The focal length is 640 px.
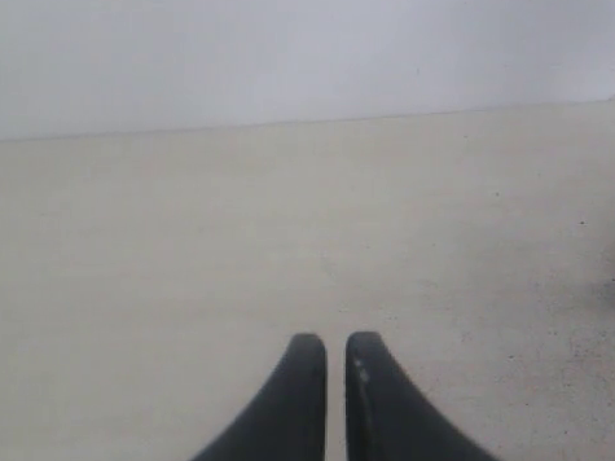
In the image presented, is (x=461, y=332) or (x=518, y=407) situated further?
(x=461, y=332)

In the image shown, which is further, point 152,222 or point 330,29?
point 330,29

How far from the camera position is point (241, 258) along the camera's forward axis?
469 millimetres

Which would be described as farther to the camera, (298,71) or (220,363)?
(298,71)

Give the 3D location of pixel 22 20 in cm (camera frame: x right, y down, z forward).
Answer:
(-26.8, -19.8, 62.1)

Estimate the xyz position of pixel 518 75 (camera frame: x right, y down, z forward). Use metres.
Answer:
(0.215, -0.158, 0.643)

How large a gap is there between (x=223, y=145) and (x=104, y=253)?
0.630 ft

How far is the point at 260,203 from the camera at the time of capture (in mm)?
534

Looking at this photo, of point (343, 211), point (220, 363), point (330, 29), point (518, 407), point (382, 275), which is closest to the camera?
point (518, 407)

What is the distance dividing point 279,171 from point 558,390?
1.051 ft

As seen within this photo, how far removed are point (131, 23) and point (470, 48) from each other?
330mm

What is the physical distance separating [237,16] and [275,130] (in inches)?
4.56

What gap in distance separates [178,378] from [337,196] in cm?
22.2

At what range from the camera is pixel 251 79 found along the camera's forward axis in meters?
0.651

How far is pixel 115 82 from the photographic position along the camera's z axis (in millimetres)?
656

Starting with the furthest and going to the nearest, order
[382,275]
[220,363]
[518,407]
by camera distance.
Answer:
[382,275], [220,363], [518,407]

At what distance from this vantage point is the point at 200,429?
1.124 feet

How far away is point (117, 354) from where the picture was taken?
39.7 cm

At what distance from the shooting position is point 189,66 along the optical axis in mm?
645

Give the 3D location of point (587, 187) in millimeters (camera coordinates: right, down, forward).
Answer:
(231, -36, 520)

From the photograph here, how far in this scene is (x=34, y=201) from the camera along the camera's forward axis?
22.36 inches

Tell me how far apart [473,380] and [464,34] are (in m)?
0.389

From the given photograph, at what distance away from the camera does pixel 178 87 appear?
657 millimetres
